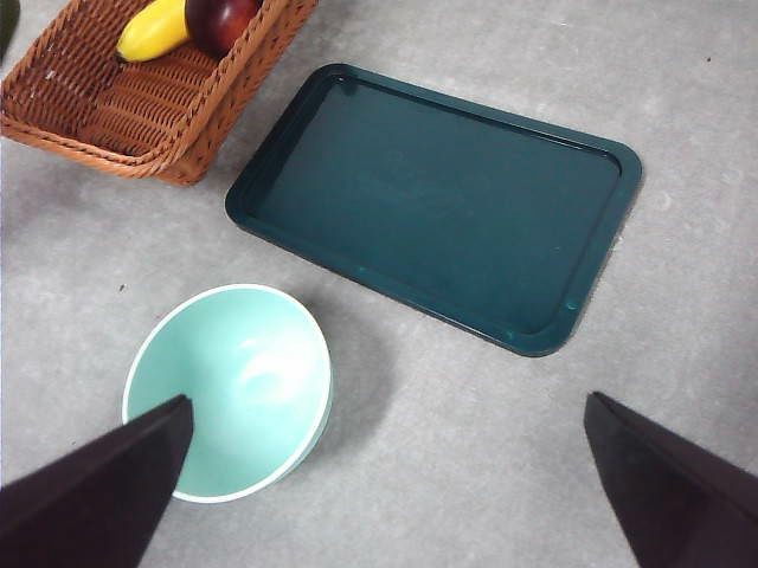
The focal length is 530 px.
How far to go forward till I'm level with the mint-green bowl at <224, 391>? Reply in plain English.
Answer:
Depth-wise, along the approach, the mint-green bowl at <224, 391> lies in front of the fingers by 191 mm.
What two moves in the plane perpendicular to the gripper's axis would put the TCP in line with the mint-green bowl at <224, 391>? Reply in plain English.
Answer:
In the gripper frame, pointing the fingers straight at the mint-green bowl at <224, 391> calls for a shift of 106 mm left and 117 mm down.
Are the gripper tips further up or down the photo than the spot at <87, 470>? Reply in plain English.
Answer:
The gripper tips are further up in the photo.
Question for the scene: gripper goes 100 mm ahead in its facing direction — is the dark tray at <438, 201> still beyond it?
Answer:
yes
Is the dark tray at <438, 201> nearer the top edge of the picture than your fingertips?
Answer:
Yes.
